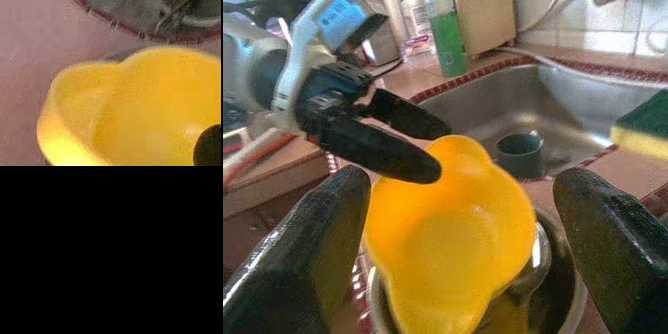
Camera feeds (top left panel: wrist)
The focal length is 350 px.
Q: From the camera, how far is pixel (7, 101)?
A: 19.3 centimetres
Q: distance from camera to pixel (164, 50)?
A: 16.1 centimetres
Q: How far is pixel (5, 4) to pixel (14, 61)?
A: 4.5 centimetres
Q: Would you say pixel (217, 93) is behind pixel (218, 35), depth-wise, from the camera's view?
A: no
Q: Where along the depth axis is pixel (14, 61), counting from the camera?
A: 20.7 centimetres
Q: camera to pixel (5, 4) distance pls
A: 22.7 centimetres
